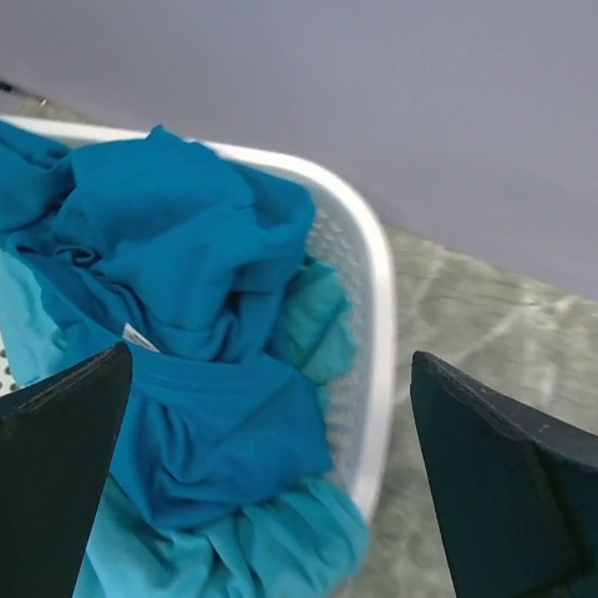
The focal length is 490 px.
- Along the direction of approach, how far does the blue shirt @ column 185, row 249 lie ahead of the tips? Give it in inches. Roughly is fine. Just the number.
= 3
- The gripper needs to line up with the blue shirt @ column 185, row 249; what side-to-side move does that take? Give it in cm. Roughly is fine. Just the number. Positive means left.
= +4
